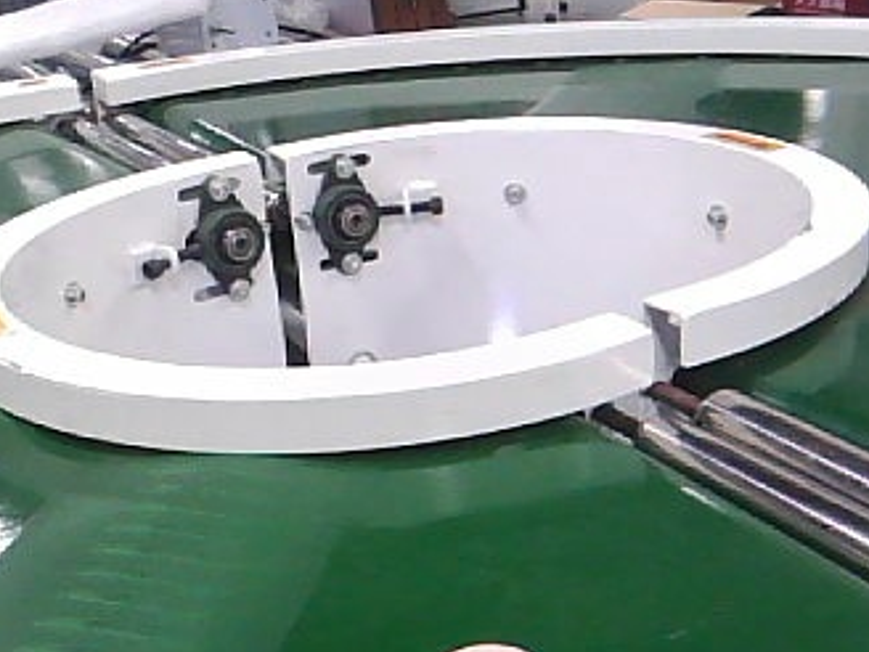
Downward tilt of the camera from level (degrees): 21°
